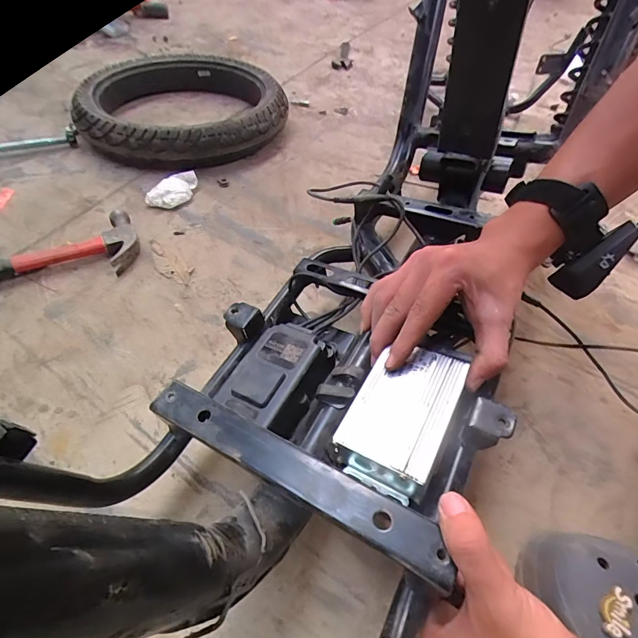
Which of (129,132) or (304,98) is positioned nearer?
(129,132)

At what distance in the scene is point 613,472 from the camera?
358 millimetres

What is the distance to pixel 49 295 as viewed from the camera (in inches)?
17.78

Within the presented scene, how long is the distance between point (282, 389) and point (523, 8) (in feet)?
1.246

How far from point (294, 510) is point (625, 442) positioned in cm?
34.3

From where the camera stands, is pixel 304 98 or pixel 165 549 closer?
pixel 165 549

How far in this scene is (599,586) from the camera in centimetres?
25.9

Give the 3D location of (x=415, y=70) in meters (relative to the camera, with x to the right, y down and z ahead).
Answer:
(0.125, -0.323, 0.496)

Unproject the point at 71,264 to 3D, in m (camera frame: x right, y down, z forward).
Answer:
(-0.308, -0.068, 0.475)

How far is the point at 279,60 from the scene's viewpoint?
40.01 inches

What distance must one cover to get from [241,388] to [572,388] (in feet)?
1.177

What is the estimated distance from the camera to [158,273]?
484 mm

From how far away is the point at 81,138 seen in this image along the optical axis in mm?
641

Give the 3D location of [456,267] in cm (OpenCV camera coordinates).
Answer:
(9.6, -3.6, 26.7)

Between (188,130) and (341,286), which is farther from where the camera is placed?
(188,130)

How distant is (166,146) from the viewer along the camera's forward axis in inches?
22.79

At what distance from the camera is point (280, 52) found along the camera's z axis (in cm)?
104.3

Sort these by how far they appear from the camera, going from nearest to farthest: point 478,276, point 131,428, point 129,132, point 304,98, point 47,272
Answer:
1. point 478,276
2. point 131,428
3. point 47,272
4. point 129,132
5. point 304,98

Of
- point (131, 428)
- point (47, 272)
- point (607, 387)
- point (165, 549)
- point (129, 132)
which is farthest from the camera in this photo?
point (129, 132)

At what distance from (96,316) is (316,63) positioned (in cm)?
93.3

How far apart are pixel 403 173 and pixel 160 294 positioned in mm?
356

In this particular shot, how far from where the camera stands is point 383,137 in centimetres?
75.9

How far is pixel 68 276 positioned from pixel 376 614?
48.1cm
